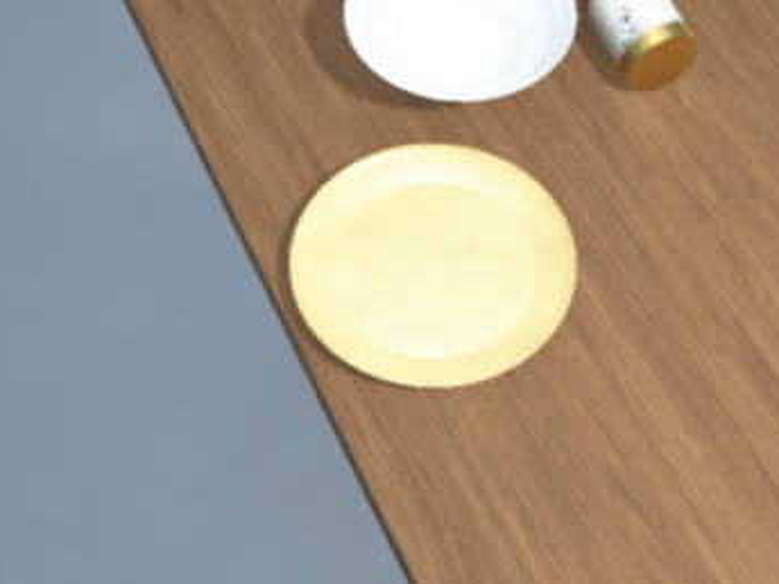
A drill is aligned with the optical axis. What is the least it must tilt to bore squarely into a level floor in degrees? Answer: Approximately 31°.
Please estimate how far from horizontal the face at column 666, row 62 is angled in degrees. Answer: Approximately 90°.
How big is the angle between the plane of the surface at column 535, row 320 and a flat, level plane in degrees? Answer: Approximately 20°.
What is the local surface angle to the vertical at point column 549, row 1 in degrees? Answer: Approximately 47°.
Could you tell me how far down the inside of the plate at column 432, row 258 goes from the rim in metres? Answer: Approximately 0.012 meters.
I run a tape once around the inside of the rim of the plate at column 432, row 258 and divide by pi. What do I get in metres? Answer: Approximately 0.203 meters.
